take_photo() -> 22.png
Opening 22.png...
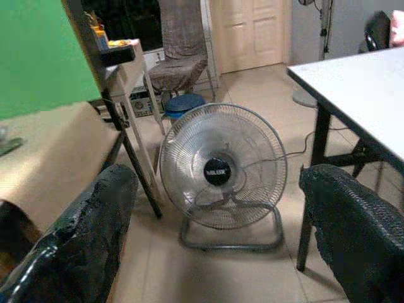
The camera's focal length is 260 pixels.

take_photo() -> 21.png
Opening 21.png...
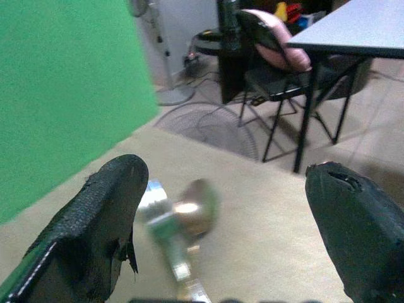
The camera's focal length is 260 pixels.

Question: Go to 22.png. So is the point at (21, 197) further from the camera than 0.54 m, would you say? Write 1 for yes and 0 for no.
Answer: 0

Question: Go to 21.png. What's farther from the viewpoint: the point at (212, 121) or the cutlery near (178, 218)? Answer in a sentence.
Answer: The point at (212, 121), it's more distant.

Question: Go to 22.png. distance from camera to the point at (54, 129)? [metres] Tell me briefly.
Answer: Around 0.478 m.

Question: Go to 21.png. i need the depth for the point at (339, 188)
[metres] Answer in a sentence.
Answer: Its depth is about 0.078 m.

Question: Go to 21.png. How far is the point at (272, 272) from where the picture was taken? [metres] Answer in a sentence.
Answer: It's about 0.194 m away.

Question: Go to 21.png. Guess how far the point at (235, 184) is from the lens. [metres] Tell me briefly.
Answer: Roughly 0.270 m from the viewpoint.

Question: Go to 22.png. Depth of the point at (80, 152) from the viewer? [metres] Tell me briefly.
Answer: Maybe 0.493 m.

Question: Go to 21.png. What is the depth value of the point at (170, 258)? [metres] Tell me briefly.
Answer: Around 0.210 m.

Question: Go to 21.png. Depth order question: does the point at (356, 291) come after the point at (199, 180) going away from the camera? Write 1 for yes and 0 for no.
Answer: 0

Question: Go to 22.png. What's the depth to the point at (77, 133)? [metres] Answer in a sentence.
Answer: Its depth is about 0.501 m.

